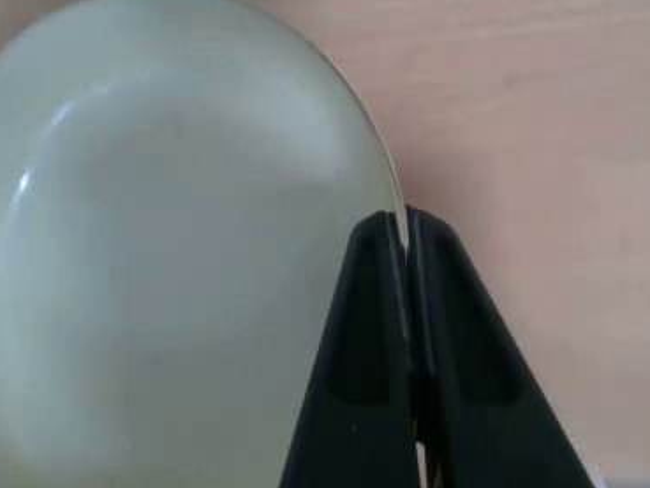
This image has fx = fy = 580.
1. is the spot at (16, 23) behind the spot at (439, 154) depth-wise
Yes.
2. What depth does the camera see the spot at (497, 279) at? Reply in plain English.
I'd say 0.139m.
3. Tell me the distance from the viewpoint to the spot at (462, 192). Reply in plain English.
Roughly 0.146m from the viewpoint.
4. Check which of the spot at (599, 50) and the spot at (2, 295) is farther from the camera. Reply in plain English.
The spot at (2, 295) lies farther out.
